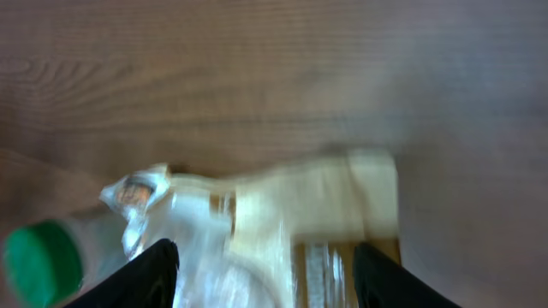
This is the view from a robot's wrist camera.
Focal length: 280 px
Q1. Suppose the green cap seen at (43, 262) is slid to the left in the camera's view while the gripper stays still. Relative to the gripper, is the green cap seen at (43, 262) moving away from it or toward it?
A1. away from it

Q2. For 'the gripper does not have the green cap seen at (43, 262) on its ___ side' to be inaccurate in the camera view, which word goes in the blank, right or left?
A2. left

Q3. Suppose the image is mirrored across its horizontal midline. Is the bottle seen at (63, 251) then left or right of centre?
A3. left

